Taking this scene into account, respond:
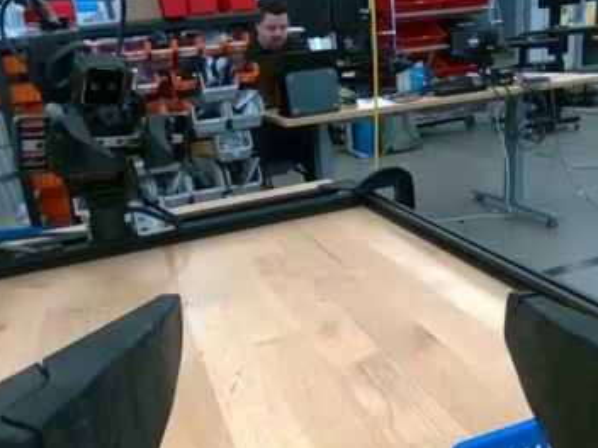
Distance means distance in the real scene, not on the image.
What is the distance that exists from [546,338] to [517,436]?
202 mm

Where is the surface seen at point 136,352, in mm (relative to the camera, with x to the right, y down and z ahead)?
(-24, 19, 82)

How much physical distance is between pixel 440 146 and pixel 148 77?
10.597 feet

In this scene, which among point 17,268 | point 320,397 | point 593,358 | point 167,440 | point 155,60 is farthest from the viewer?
point 155,60

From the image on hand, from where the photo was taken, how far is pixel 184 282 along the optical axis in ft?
2.04

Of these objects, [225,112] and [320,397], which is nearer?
[320,397]

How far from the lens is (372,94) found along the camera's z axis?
8.464 feet

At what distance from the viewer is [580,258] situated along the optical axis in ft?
8.15

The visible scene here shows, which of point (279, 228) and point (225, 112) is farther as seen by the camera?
point (225, 112)

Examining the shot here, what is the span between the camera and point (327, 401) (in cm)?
39.4

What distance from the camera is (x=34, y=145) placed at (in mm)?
515

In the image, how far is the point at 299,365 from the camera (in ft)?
1.45

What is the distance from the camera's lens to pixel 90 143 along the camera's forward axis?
1.682 feet

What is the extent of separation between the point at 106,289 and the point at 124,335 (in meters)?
0.58

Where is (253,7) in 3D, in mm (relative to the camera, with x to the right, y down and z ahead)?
(-208, -984, 2479)

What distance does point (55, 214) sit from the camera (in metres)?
2.72

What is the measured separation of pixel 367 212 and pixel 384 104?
5.896 ft
